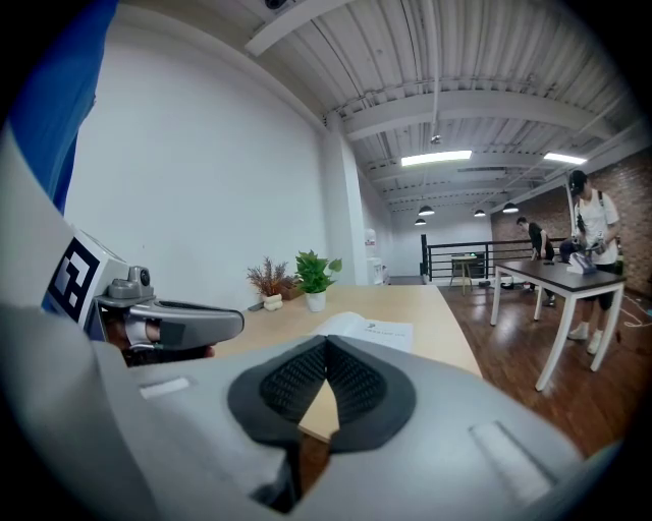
Give the pixel coordinates of the book. Not visible? Then just say none. Answer: (371,327)
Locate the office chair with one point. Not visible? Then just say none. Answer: none
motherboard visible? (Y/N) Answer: N.
How far does the camera sit from the spot at pixel (455,311)? Answer: About 1.84 m.
Let me know the depth of the spot at pixel (456,239). Answer: About 4.25 m.
